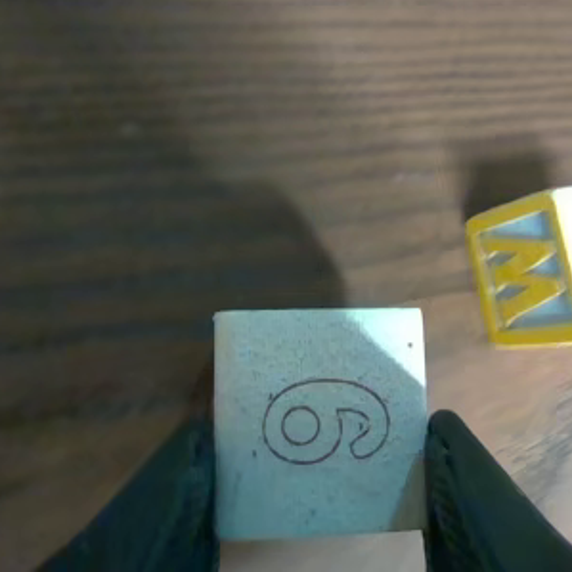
What's the block at (318, 368)'s width? I need it in centimetres. Round it. Just the number.
=> 3
